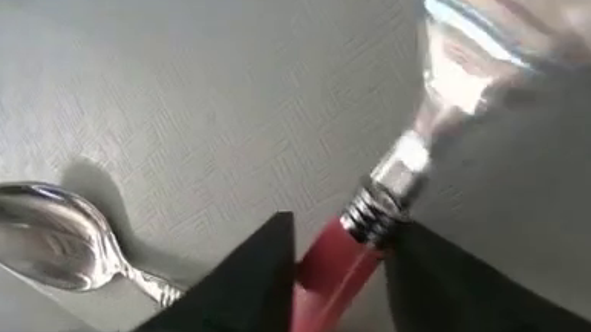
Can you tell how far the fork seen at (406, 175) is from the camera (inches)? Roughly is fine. 3 in.
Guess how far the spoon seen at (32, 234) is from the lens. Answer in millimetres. 172 mm.
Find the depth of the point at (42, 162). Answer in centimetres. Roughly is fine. 18 cm.
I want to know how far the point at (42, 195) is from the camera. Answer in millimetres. 172 mm.
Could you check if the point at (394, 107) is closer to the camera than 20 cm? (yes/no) Yes.
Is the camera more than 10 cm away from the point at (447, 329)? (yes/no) No.
